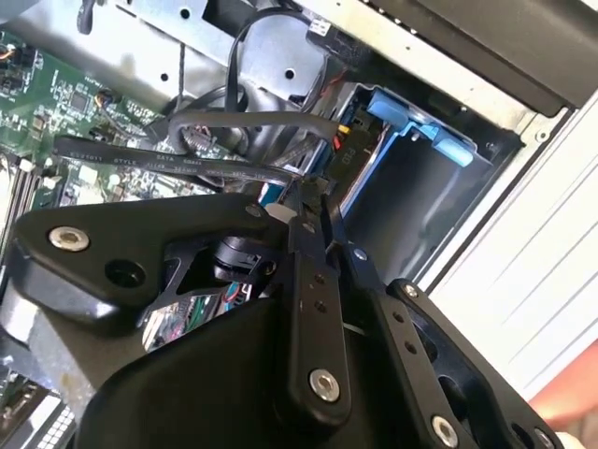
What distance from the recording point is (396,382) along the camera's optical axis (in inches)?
2.82

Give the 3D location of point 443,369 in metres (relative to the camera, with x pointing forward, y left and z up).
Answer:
(0.097, -0.038, -0.038)

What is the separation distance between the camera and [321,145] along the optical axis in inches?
6.51

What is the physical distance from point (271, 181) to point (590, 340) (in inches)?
16.01

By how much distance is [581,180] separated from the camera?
31.2 cm

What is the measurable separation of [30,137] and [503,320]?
0.457 m

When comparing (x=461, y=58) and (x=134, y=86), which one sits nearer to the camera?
(x=461, y=58)

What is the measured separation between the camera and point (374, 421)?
0.068m

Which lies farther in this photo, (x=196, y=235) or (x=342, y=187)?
(x=342, y=187)

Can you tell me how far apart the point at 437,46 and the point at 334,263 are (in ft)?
0.276

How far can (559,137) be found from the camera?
0.991 ft

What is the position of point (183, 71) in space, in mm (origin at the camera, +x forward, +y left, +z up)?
(283, 88, 117)

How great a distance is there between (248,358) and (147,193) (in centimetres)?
26.9

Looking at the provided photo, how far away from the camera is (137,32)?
0.902ft

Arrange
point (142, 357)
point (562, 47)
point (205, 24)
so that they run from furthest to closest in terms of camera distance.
point (205, 24) > point (562, 47) > point (142, 357)

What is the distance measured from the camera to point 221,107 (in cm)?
27.9

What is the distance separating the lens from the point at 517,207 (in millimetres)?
323

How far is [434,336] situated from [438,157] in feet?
0.466

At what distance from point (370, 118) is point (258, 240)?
0.082 meters

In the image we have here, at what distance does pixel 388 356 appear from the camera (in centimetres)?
7.8

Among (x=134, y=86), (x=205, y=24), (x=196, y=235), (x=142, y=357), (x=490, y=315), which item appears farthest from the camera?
(x=490, y=315)

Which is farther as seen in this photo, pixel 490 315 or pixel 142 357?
pixel 490 315

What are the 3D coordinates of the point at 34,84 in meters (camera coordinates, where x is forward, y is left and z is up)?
(0.279, 0.201, 0.106)
